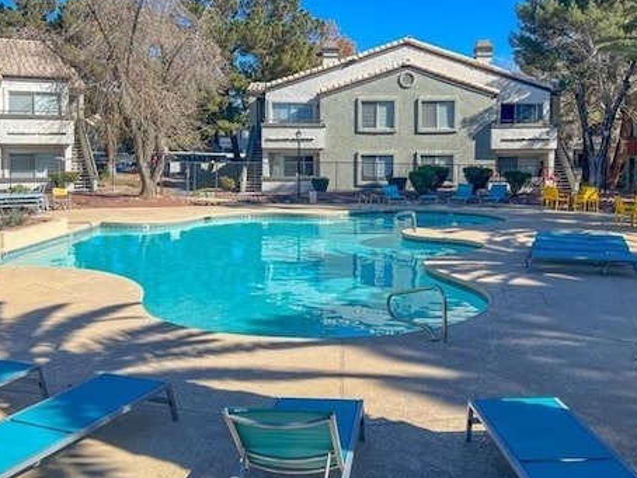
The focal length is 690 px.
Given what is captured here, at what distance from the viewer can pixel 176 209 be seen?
28216mm

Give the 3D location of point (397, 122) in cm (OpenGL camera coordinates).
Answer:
(413, 606, -3584)

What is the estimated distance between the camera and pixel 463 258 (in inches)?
590

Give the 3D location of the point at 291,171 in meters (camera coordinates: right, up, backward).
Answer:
(-1.43, 3.56, -36.57)

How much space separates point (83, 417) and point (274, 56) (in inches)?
1669

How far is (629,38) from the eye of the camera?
22.4 meters

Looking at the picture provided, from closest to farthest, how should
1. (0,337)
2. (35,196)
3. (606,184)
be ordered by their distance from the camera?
(0,337) < (35,196) < (606,184)

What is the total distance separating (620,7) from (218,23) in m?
22.6

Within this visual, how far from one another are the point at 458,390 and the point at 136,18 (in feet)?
83.6

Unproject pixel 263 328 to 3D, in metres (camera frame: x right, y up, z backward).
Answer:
(-0.88, -1.44, -11.17)

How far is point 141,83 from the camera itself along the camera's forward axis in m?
28.7

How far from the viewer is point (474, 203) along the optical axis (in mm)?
29818

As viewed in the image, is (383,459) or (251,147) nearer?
(383,459)

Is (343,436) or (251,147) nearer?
(343,436)

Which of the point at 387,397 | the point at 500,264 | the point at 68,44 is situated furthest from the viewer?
the point at 68,44

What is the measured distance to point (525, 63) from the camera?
38.9 meters

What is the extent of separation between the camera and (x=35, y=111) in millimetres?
34797

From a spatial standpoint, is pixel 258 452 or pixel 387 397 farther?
pixel 387 397

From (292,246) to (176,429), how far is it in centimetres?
1471

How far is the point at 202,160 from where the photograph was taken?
5170 cm

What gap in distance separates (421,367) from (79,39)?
28186 mm

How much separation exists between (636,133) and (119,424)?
1498 inches

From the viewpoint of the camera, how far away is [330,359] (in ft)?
25.6
